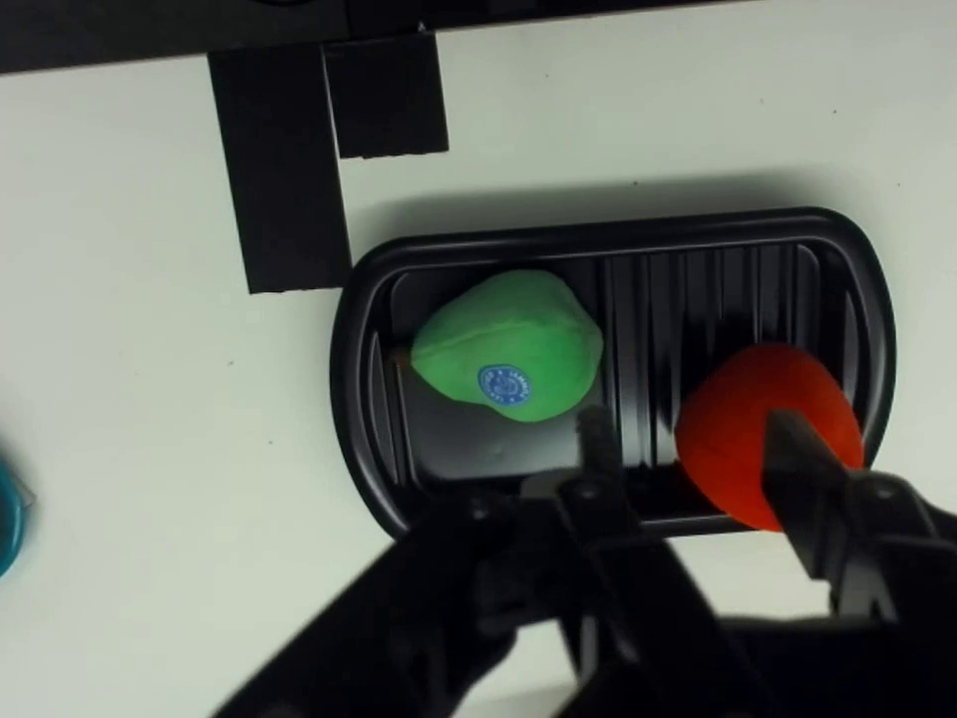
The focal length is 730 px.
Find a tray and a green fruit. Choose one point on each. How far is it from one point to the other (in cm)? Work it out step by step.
Tray: pixel (610, 237), depth ≈ 31.6 cm
Green fruit: pixel (519, 340), depth ≈ 28.9 cm
Gap in the image plane ≈ 5.9 cm
Depth gap = 31.6 − 28.9 = 2.7 cm
Total distance = √(gap in the image plane² + depth gap²) = √(5.9² + 2.7²) = 6.5 cm
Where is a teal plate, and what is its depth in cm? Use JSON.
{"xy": [10, 524], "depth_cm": 35.5}
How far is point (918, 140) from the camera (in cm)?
33.7
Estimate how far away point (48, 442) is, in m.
0.36
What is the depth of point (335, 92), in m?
0.33
